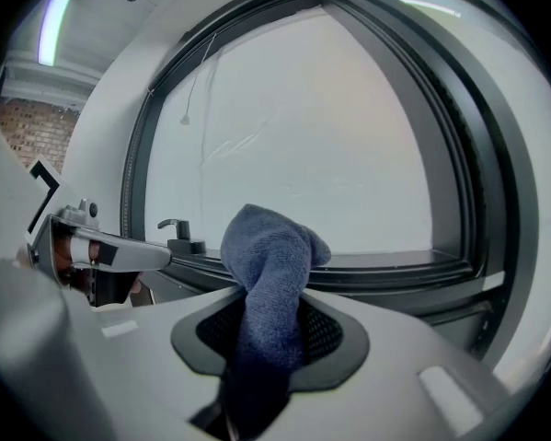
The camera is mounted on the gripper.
Where along the depth axis is pixel [226, 98], counting from the camera?
26.1 centimeters
quick q: pixel [355, 215] farther from cam than pixel [283, 115]? Reply YES or NO.
NO
Can you tell how far pixel [185, 107] is from the camera?
34.2 centimeters
Distance from camera to pixel [327, 314]: does it exceed 10 centimeters? Reply YES or NO.
NO
Estimate depth: pixel [264, 321].
6.6 centimeters
Estimate depth: pixel [161, 145].
39.4 centimeters
Distance, pixel [327, 314] to pixel [226, 98]?
41.8 centimeters
So how far is pixel [283, 115] from pixel [185, 107]?
40.3 centimeters
